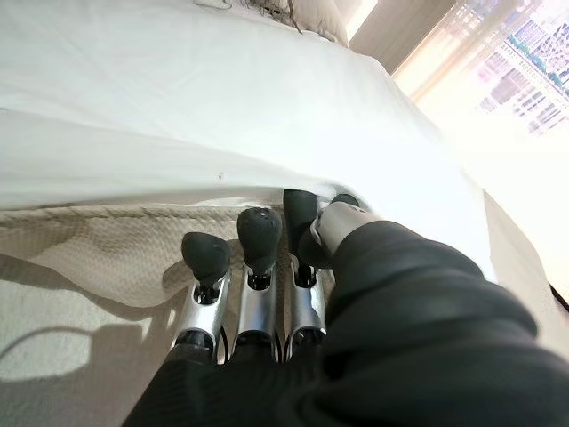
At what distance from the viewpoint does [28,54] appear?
22.4cm

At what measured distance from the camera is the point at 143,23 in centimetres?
32.7

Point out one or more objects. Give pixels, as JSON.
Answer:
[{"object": "cream textured cover", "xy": [98, 257]}]

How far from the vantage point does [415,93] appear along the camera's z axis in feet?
7.574

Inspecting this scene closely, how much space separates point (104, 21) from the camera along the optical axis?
11.45 inches
